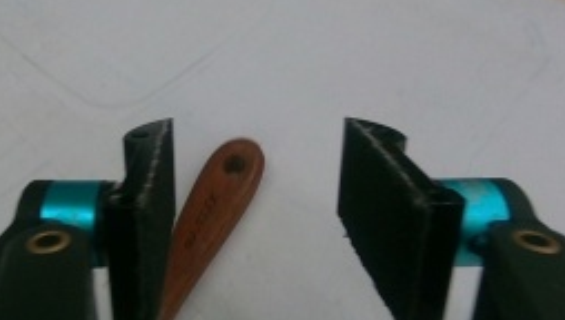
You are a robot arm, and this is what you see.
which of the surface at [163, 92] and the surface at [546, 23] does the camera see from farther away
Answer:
surface at [546, 23]
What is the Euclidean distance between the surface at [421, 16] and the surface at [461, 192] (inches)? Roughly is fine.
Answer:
8
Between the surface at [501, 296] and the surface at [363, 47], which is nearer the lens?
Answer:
surface at [501, 296]
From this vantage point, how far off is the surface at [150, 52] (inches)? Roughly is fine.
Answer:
10
